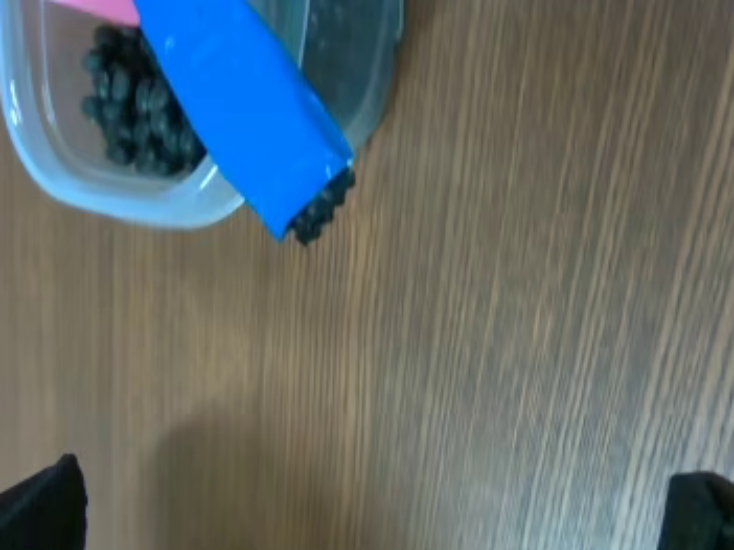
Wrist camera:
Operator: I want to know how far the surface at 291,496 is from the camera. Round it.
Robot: Close to 10 inches.
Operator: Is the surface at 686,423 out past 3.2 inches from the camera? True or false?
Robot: true
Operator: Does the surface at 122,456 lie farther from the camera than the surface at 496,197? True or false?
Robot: true
